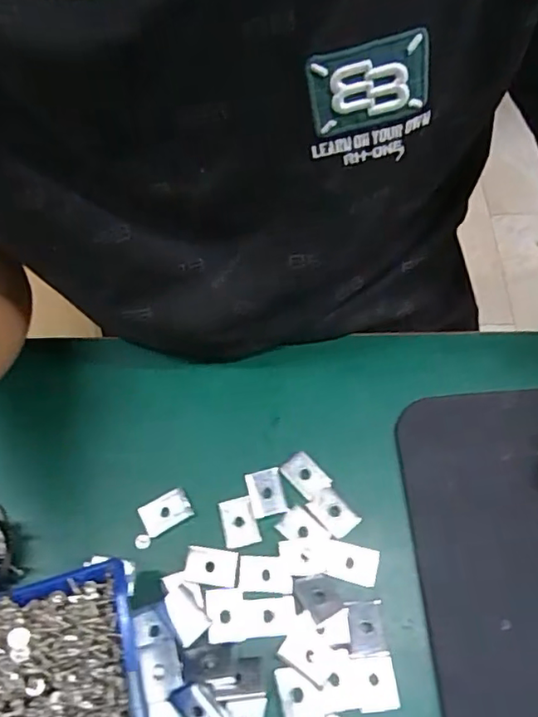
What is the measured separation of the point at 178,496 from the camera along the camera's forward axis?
13.38 inches

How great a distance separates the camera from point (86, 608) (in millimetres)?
278

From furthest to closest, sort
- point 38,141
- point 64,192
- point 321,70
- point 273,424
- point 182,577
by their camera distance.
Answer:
1. point 273,424
2. point 182,577
3. point 64,192
4. point 38,141
5. point 321,70

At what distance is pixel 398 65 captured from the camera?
0.208 m

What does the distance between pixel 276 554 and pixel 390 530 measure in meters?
0.068

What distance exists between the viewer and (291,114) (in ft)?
0.737

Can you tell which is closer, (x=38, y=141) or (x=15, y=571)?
(x=38, y=141)

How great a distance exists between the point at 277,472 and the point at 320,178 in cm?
18.0

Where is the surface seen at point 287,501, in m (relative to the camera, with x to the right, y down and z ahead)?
(0.011, 0.086, 0.337)

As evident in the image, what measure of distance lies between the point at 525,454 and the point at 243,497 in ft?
0.565

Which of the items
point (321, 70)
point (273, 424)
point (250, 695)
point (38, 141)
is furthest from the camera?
point (273, 424)

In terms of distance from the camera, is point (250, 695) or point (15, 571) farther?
point (15, 571)

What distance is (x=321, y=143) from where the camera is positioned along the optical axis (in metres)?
0.233

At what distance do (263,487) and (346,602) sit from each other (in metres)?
0.079

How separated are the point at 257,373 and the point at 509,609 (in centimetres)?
20.2

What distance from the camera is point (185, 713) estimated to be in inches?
11.22

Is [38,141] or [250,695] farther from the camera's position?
[250,695]

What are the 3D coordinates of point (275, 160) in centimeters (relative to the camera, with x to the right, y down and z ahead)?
(0.3, -8.5, 24.2)

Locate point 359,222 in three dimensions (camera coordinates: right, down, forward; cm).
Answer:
(4.5, -6.7, 27.6)

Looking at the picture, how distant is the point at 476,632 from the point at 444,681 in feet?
0.101

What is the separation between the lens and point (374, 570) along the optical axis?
0.317m

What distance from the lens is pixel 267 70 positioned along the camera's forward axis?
8.33 inches

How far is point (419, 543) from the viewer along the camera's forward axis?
1.069 feet
